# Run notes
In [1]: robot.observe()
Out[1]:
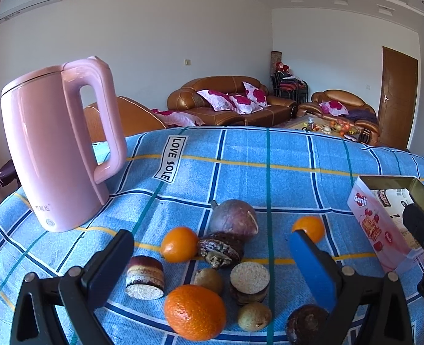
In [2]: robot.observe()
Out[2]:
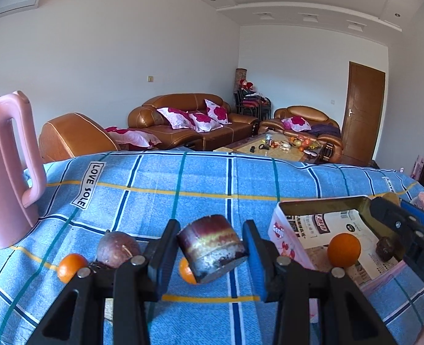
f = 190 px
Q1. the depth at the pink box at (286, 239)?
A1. Along the camera's viewing axis, the pink box at (286, 239) is 185 mm out.

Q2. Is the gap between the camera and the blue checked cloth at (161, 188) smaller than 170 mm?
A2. no

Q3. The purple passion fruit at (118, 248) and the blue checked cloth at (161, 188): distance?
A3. Straight-line distance, the purple passion fruit at (118, 248) to the blue checked cloth at (161, 188): 136 mm.

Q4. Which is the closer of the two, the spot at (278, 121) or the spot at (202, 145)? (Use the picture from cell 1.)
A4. Of the spot at (278, 121) and the spot at (202, 145), the one in front from the camera's view is the spot at (202, 145).

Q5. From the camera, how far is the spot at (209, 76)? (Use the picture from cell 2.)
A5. Looking through the camera, the spot at (209, 76) is about 3313 mm away.

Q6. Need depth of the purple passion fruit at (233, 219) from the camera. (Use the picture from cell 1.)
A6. From the lens, the purple passion fruit at (233, 219) is about 166 mm away.

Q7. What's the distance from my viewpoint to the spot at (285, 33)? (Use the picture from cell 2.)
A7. The camera is separated from the spot at (285, 33) by 3148 mm.

